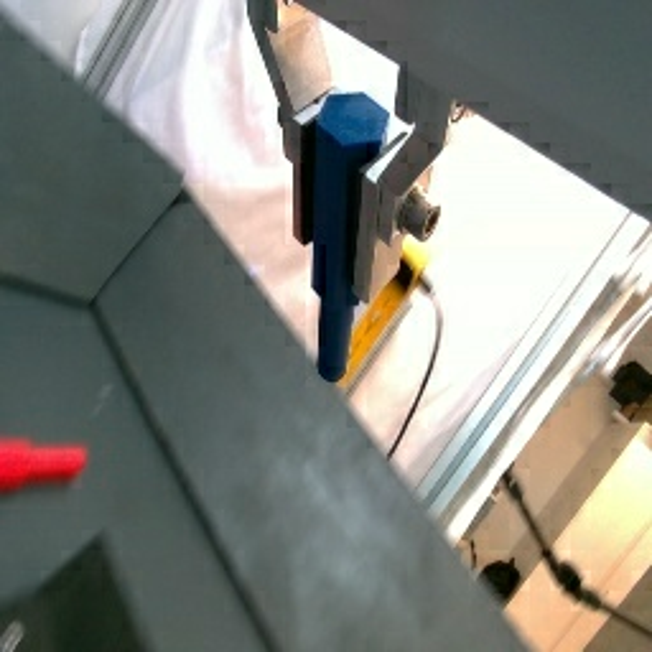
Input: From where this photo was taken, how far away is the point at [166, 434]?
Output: 0.444 m
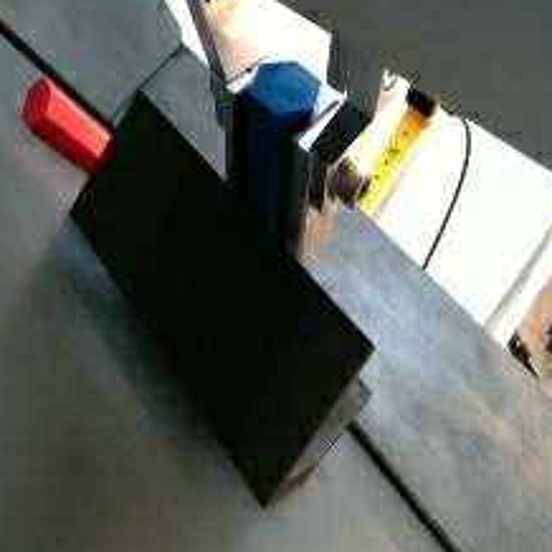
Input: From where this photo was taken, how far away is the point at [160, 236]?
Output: 0.145 m
